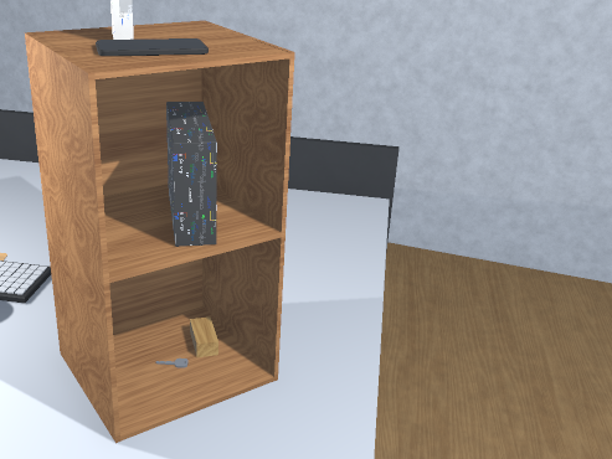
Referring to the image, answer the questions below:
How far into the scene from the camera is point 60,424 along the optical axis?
1.077 metres

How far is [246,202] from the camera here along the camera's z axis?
1150 mm

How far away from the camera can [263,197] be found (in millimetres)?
1101

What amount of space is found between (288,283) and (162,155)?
443 mm

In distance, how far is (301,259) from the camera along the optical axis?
5.253ft

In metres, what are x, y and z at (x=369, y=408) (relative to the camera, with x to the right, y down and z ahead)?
(0.103, 0.294, 1.160)

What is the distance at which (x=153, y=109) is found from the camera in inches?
45.47

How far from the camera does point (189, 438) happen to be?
3.512 feet

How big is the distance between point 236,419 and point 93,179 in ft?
1.532

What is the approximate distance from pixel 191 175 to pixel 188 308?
1.507 feet

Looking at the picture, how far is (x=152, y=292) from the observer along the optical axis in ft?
4.267

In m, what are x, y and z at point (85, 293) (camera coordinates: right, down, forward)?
(-0.324, 0.093, 1.015)

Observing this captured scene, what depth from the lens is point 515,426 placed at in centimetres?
254.4

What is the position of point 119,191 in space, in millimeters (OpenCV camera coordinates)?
(-317, -64, 1178)

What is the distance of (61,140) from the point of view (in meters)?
0.949

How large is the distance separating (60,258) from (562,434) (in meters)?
2.040
